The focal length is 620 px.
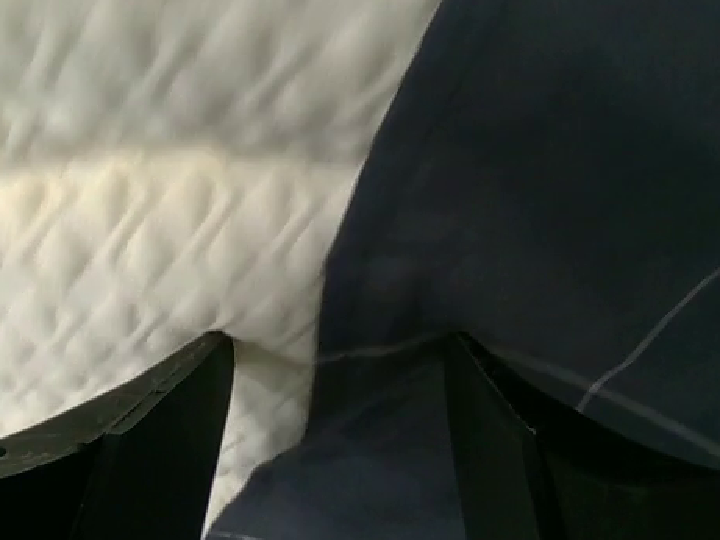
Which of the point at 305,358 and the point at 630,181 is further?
the point at 305,358

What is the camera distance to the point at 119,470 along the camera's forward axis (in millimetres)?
81

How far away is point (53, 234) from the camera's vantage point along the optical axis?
0.483 feet

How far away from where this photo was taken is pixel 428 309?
140 mm

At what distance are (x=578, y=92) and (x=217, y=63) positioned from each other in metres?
0.07

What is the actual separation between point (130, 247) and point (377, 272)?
0.190 ft

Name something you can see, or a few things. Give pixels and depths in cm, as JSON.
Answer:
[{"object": "pillow", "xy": [81, 127], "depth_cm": 13.4}]

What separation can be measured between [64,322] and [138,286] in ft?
0.09

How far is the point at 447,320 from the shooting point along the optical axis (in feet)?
0.46

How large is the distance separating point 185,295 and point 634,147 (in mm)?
101

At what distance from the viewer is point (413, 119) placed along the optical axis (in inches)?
4.64

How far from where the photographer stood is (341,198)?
12.9cm

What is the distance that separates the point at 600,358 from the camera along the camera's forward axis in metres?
0.14

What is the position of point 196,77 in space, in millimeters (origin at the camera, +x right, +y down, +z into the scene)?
(-33, -38, 122)

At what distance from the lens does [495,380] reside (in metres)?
0.11

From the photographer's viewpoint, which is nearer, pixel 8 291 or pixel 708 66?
pixel 708 66

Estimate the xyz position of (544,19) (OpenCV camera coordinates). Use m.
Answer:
(0.031, -0.043, 0.105)

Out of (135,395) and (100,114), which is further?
(100,114)
